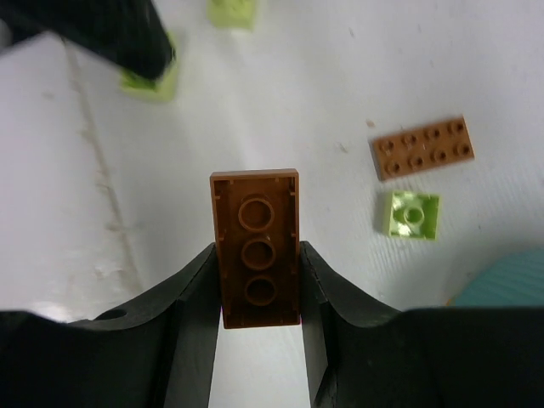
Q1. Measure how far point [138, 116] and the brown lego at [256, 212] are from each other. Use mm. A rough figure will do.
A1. 188 mm

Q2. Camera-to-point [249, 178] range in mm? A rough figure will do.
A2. 121 mm

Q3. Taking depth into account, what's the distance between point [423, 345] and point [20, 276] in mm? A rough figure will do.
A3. 332 mm

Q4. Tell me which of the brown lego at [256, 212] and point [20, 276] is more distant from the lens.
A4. Point [20, 276]

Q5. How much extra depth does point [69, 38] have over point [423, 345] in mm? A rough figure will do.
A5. 51 mm

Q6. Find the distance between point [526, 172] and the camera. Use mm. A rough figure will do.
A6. 234 mm

